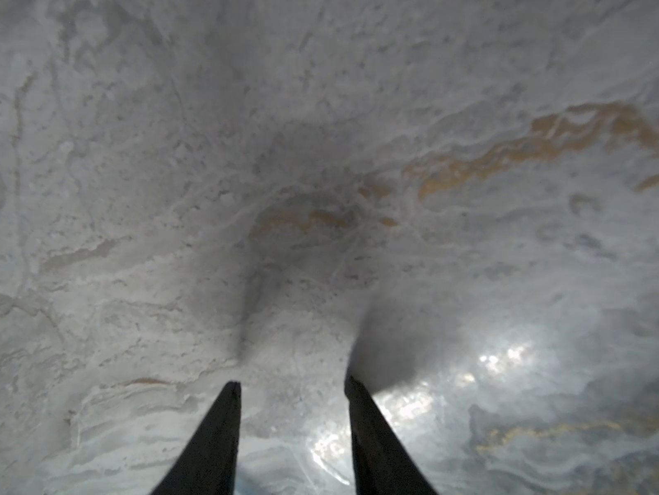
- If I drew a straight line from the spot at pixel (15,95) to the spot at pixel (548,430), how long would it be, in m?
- 0.214 metres
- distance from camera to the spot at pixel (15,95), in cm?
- 8.9 centimetres
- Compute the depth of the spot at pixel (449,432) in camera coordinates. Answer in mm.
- 101 millimetres
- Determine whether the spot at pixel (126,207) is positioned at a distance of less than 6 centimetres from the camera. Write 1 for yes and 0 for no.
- 0
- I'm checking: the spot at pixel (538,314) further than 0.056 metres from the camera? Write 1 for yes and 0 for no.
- 1
